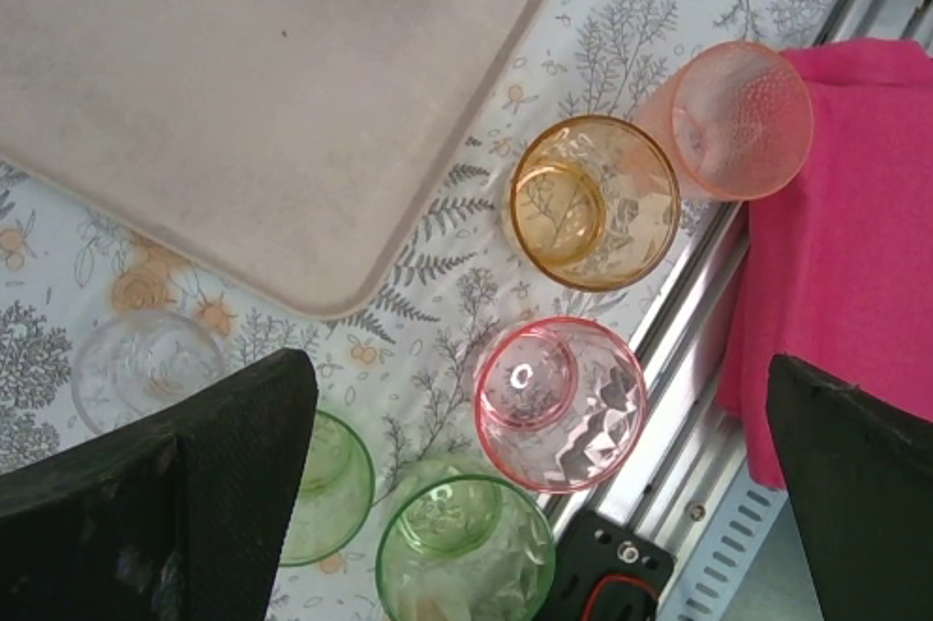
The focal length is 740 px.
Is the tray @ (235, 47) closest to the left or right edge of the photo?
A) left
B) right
A)
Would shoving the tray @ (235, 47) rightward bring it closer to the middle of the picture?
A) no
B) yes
B)
